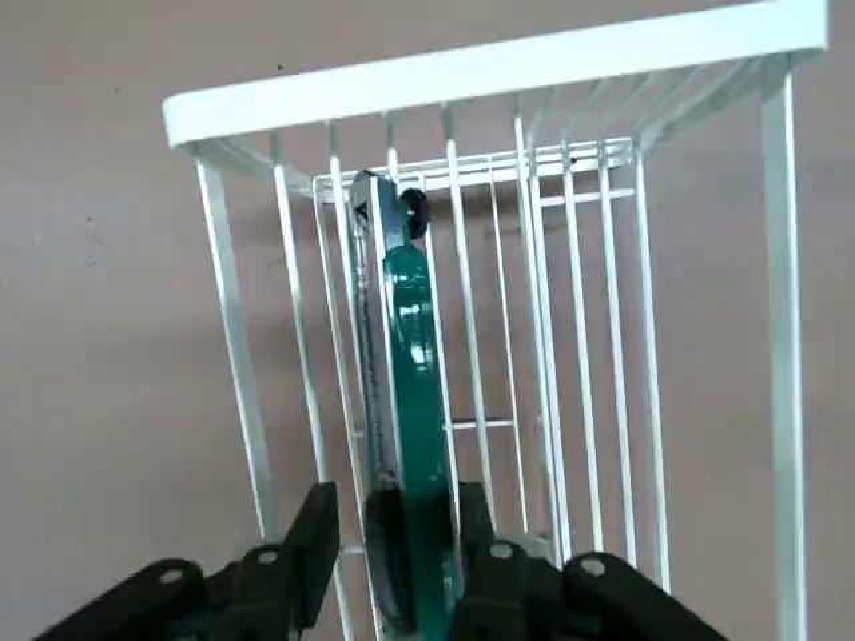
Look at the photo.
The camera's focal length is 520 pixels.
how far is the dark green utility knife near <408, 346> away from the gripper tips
The straight-line distance between the gripper tips and the dark green utility knife near <408, 346> is 4.8 centimetres.
